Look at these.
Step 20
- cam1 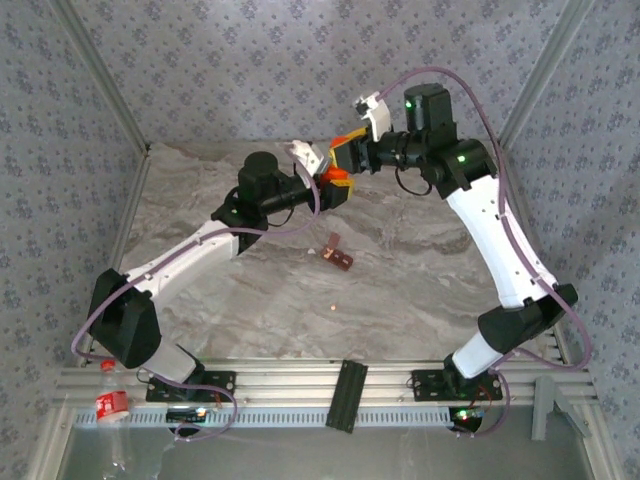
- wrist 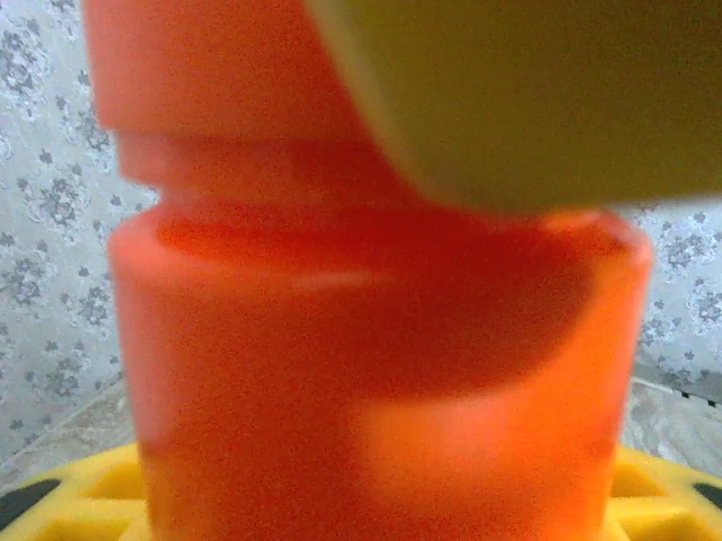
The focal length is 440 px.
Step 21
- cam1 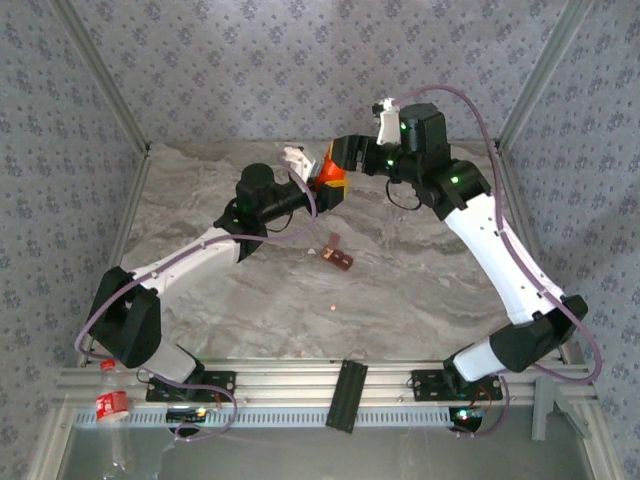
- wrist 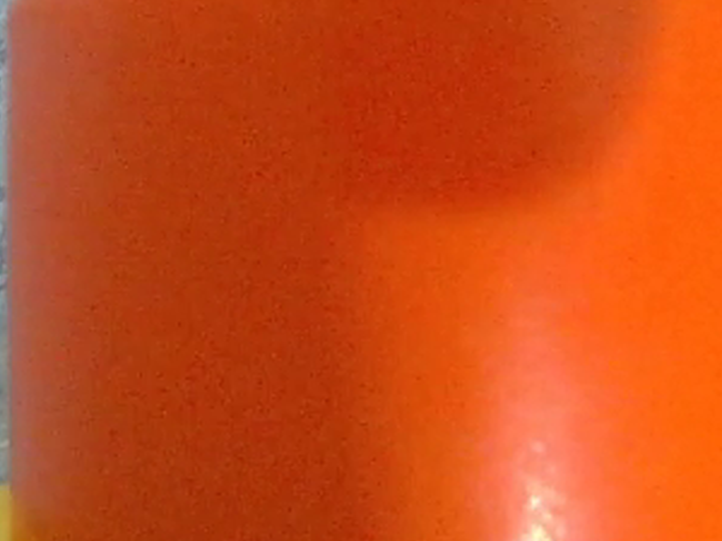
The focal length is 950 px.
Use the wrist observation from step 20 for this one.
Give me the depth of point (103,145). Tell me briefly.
Depth: 18.8 inches.
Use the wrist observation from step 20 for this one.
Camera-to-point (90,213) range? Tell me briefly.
Roughly 19.0 inches.
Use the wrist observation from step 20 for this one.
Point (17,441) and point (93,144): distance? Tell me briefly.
Approximately 12.9 inches.
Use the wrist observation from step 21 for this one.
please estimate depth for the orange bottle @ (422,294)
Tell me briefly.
I'd estimate 1.9 inches.
